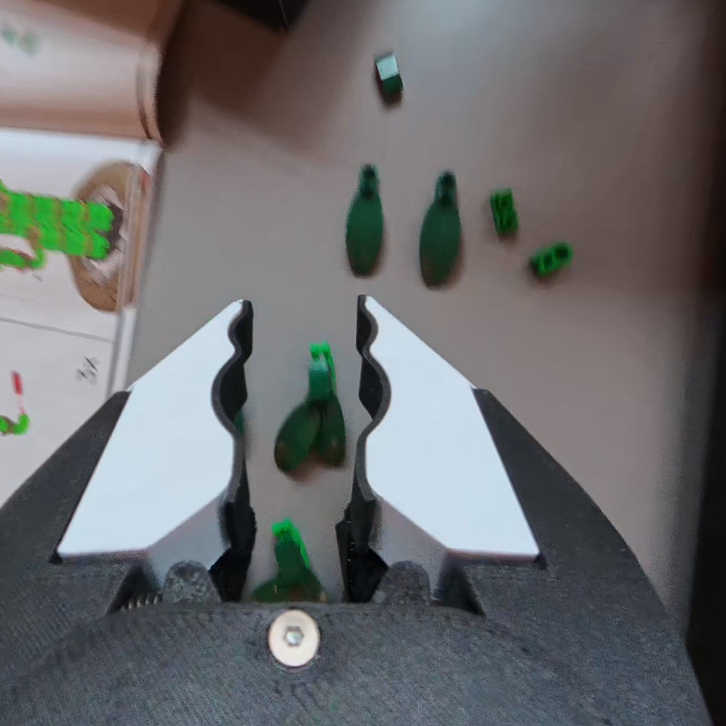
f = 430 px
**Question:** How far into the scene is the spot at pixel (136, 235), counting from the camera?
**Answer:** 18.8 cm

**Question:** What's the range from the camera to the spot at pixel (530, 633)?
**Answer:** 5.9 cm

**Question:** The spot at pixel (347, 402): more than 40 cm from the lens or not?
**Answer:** nope

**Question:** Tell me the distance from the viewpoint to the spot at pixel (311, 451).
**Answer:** 18.9 cm

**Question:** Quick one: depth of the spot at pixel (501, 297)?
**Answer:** 18.6 cm

